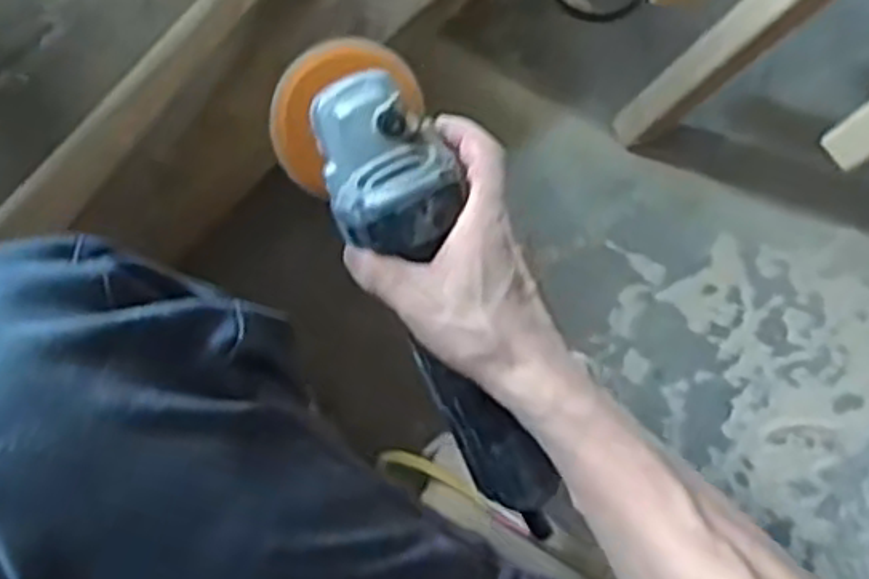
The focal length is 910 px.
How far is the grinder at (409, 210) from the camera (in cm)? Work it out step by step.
Edge pixels: (295, 58), (551, 534)
Real size ≈ 31.7 cm
Apparent size = √((551 − 295)² + (534 − 58)²) = 540 px
Depth = focal length × real size / apparent size = 910 × 31.7 / 540 = 53.4 cm
